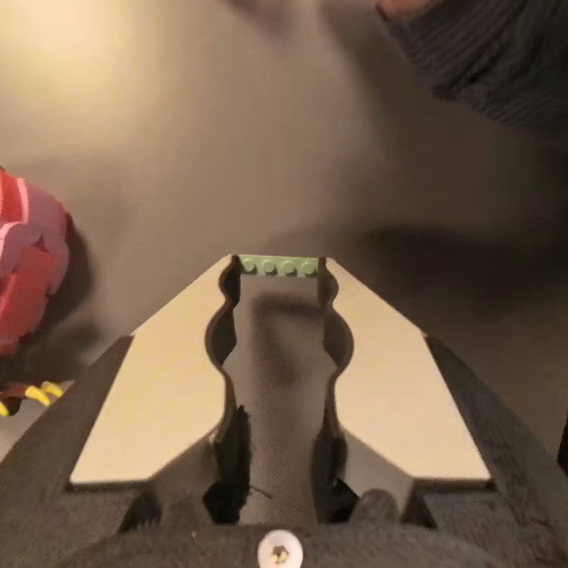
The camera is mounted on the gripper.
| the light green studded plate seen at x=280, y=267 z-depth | 15.2 cm |
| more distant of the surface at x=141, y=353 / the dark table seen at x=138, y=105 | the dark table seen at x=138, y=105 |
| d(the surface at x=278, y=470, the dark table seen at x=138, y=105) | 17.4 cm |
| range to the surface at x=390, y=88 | 18.5 cm |
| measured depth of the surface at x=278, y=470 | 16.2 cm |
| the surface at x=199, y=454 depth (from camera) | 6.6 cm |
